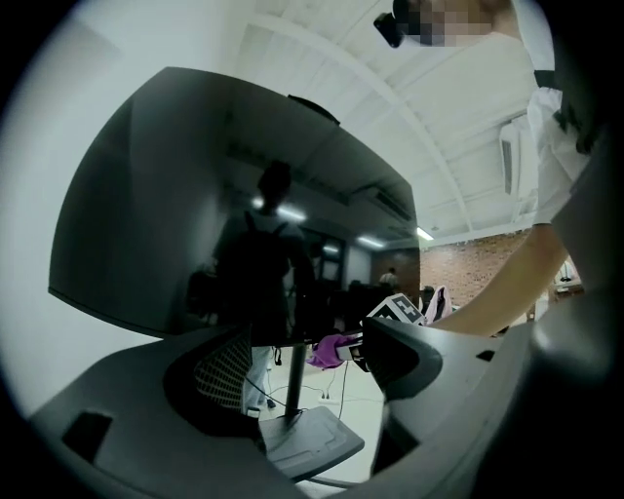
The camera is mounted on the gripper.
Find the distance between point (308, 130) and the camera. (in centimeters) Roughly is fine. roughly 38 cm
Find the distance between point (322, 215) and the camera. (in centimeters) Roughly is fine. roughly 36 cm
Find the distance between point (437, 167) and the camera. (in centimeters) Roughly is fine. roughly 169 cm
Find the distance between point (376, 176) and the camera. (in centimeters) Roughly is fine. roughly 52 cm
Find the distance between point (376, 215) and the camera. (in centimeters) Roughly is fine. roughly 48 cm
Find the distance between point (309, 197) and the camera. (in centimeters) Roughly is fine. roughly 35 cm
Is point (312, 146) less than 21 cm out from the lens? no
